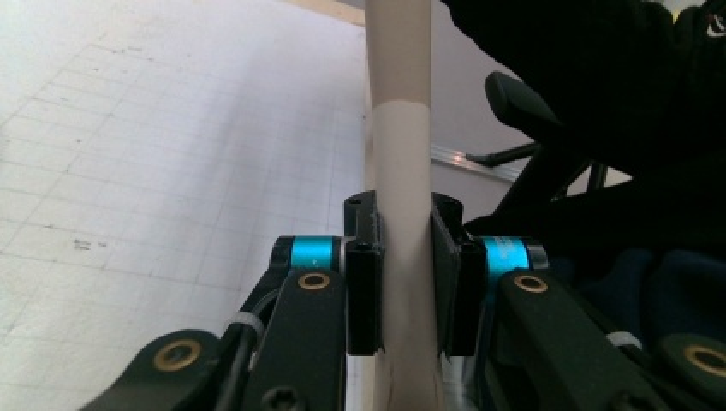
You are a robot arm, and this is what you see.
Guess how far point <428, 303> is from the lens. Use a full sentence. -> Point <428, 303> is at a depth of 3.2 inches.
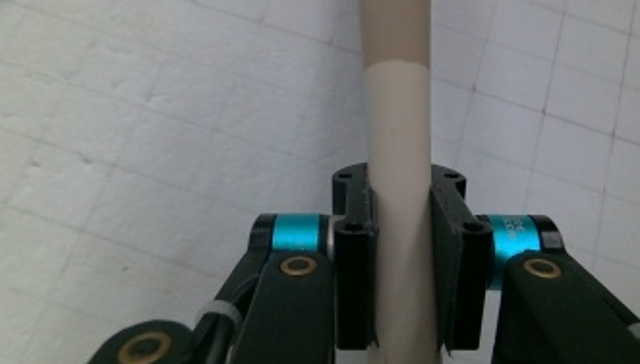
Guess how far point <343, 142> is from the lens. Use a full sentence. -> Point <343, 142> is at a depth of 5.1 inches.
